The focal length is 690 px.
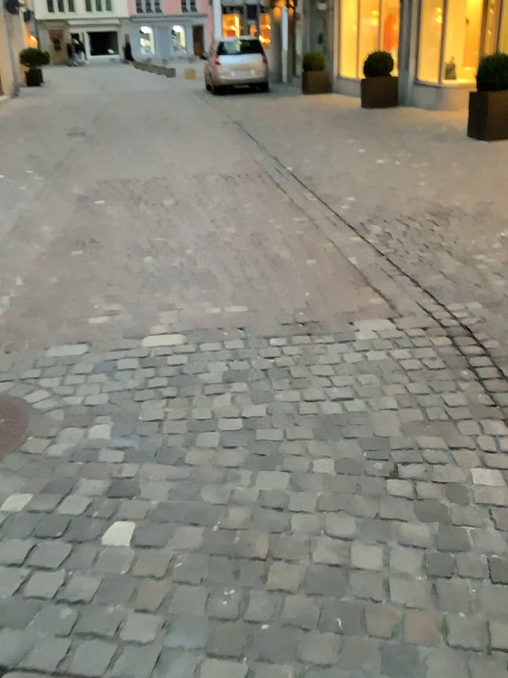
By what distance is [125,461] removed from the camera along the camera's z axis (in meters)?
2.40

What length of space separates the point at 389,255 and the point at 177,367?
2.12 meters

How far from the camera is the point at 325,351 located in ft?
10.6

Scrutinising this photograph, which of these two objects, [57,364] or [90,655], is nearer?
[90,655]

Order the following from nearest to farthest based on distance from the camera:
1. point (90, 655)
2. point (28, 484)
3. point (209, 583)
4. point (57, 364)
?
point (90, 655), point (209, 583), point (28, 484), point (57, 364)

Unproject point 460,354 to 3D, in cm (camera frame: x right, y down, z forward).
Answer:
(96, 7, 318)

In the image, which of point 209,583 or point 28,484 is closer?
point 209,583

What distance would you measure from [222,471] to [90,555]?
0.55m

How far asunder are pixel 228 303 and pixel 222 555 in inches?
85.9

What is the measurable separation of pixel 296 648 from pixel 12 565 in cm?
84

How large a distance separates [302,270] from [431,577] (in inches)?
112

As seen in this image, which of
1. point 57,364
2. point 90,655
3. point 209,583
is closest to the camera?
point 90,655

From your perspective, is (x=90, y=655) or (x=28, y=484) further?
(x=28, y=484)

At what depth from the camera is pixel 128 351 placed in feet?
10.9

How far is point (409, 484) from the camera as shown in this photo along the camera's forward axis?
7.30 ft

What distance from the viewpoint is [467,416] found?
8.69ft

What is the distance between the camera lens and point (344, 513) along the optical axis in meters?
2.09

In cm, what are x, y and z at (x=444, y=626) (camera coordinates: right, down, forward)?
(46, 69, 165)

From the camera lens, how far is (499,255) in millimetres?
4520

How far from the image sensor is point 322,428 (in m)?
2.57

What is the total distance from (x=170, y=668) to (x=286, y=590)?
366 millimetres

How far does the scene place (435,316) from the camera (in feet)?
12.0

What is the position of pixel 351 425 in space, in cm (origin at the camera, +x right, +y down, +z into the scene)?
(37, 33, 259)
